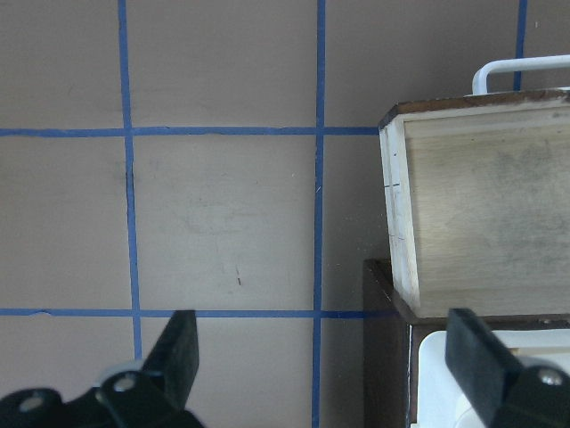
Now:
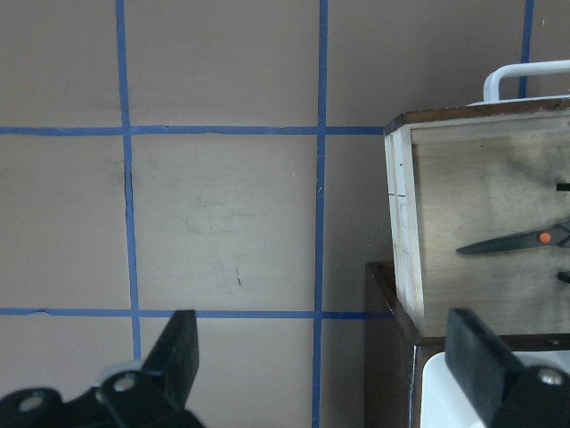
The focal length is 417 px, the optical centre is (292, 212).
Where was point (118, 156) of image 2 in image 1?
[120, 157]
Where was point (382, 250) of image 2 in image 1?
[380, 248]
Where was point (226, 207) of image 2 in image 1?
[226, 206]
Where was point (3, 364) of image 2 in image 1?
[2, 366]
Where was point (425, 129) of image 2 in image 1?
[418, 122]
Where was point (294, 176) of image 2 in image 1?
[292, 176]
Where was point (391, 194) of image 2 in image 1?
[386, 186]
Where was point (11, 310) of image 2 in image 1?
[12, 311]
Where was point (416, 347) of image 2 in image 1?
[411, 327]
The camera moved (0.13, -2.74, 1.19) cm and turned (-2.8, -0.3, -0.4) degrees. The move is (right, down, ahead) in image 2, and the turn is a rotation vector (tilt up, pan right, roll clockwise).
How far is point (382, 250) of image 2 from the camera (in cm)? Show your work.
In image 1: (380, 248)
Lens distortion: small
With the camera's turn undone = (380, 248) rotated by (2.8, 0.3, 0.4) degrees = (382, 228)
Shift in y = 228 - 250 = -22 px
Pixels from centre = 228 - 212 = 16 px
Depth = (focal length * move down - pixels from centre * move ahead) / shift = (417 * (-2.74) - 16 * 1.19) / (-22) = (-1142.58 - 19.04) / (-22) = -1161.62 / (-22) = 52.8 cm
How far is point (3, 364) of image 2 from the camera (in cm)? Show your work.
In image 1: (2, 366)
Lens distortion: small
With the camera's turn undone = (2, 366) rotated by (2.8, 0.3, 0.4) degrees = (9, 341)
Shift in y = 341 - 364 = -23 px
Pixels from centre = 341 - 212 = 129 px
Depth = (focal length * move down - pixels from centre * move ahead) / shift = (417 * (-2.74) - 129 * 1.19) / (-23) = (-1142.58 - 153.51) / (-23) = -1296.09 / (-23) = 56.4 cm
